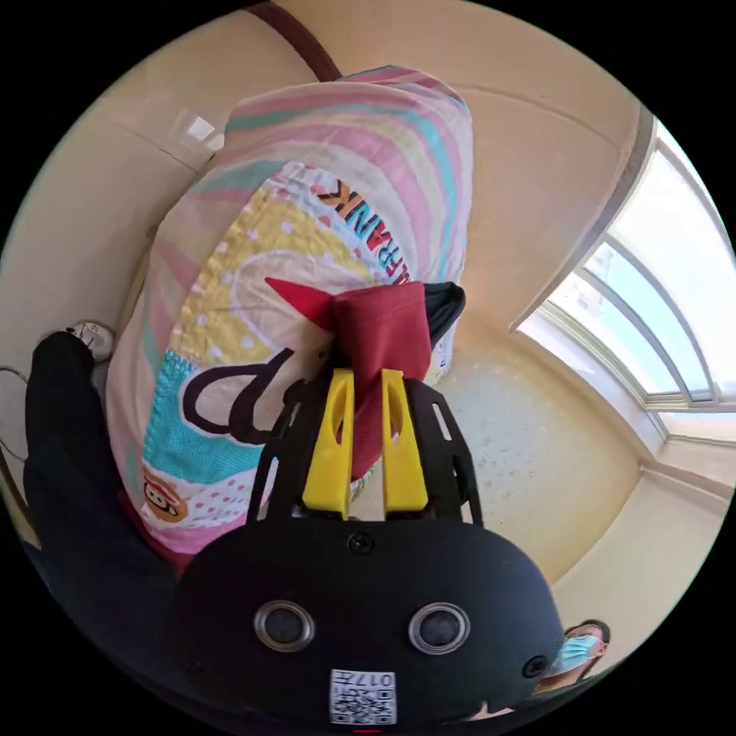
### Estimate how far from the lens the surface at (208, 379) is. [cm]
12.5 centimeters

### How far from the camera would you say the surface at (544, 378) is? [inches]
60.2 inches

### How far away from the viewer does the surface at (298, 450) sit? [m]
0.076 meters

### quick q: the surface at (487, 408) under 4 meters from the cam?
yes

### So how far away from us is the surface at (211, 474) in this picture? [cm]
16.0 centimeters

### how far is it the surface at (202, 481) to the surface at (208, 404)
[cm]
9.2 centimeters

